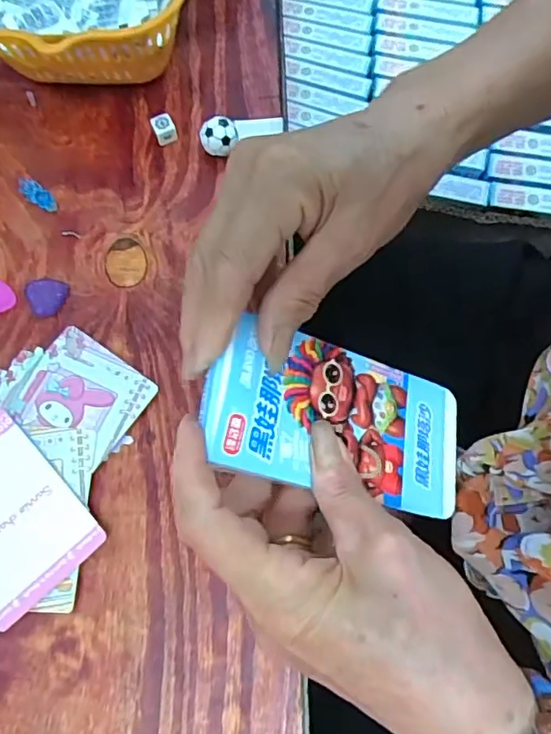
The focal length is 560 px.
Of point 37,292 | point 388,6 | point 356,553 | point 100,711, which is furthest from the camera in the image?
point 388,6

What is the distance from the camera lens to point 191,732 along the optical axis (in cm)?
26.1

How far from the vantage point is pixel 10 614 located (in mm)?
263

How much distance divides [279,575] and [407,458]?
9.4 centimetres

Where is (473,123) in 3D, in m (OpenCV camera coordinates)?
(0.084, -0.103, 0.239)

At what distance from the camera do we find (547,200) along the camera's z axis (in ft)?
1.496

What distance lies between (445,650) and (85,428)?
19.8 centimetres

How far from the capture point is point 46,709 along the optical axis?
263 millimetres

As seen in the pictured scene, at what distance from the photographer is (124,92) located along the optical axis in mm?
350

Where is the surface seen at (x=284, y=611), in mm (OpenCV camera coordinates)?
(3, 80, 183)

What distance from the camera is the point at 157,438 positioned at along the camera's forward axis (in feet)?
0.974

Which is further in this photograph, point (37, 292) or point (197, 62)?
point (197, 62)

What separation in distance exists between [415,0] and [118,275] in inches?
15.57

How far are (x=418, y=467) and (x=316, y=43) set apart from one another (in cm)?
40.6

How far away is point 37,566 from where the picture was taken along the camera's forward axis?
269mm

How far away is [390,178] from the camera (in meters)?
0.219

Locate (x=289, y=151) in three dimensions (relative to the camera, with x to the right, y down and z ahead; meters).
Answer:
(0.005, -0.079, 0.205)

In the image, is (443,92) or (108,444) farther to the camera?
(108,444)

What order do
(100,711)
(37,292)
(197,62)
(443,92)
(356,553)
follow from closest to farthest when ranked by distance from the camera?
(356,553) → (443,92) → (100,711) → (37,292) → (197,62)

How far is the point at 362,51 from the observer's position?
489 millimetres

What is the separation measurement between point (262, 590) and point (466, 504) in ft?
0.531

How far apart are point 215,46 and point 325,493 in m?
0.302
